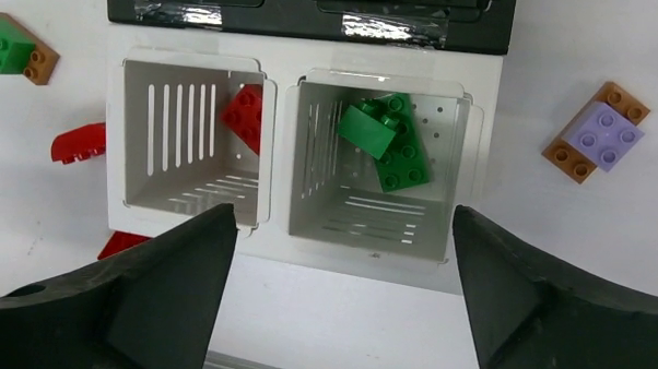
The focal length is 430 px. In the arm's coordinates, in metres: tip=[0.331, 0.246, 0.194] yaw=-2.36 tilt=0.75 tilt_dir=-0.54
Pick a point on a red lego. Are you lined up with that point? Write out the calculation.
Red lego: pixel (83, 142)
Going straight down, the gripper lands at: (399, 161)
Offset right in the image: about -0.252 m
Offset up in the image: about 0.006 m
Image right, in the arm's axes = (cos(yaw), sin(yaw)) = (cos(-2.36), sin(-2.36)) = (-0.710, -0.704)
Image up, in the arm's axes = (-sin(yaw), cos(yaw)) = (0.704, -0.710)
Move = offset right * image right + offset up * image up = -0.252 * (-0.710, -0.704) + 0.006 * (0.704, -0.710) = (0.183, 0.173) m
New position = tip + move = (0.331, 0.246) + (0.183, 0.173) = (0.514, 0.419) m
Distance to move = sqrt(0.183^2 + 0.173^2) = 0.252 m
Lined up (within 0.02 m)? 0.252 >= 0.02, so no
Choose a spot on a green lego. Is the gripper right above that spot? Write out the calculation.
Green lego: pixel (18, 46)
Going straight down, the gripper lands at: (399, 161)
Offset right in the image: about -0.311 m
Offset up in the image: about 0.082 m
Image right, in the arm's axes = (cos(yaw), sin(yaw)) = (cos(-2.36), sin(-2.36)) = (-0.710, -0.704)
Image up, in the arm's axes = (-sin(yaw), cos(yaw)) = (0.704, -0.710)
Move = offset right * image right + offset up * image up = -0.311 * (-0.710, -0.704) + 0.082 * (0.704, -0.710) = (0.279, 0.161) m
New position = tip + move = (0.331, 0.246) + (0.279, 0.161) = (0.610, 0.407) m
Distance to move = sqrt(0.279^2 + 0.161^2) = 0.322 m
Lined up (within 0.02 m)? 0.322 >= 0.02, so no
